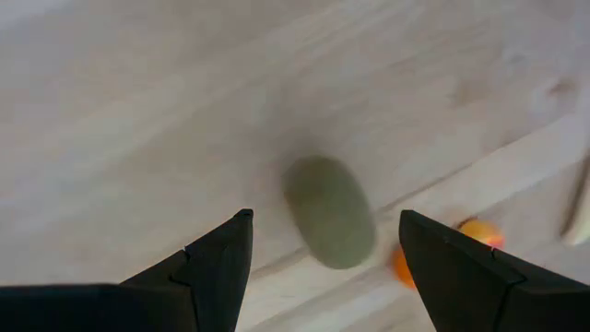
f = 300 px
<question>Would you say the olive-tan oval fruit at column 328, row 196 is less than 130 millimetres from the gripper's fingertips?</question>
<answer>yes</answer>
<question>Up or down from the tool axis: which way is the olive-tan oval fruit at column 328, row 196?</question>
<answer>down</answer>
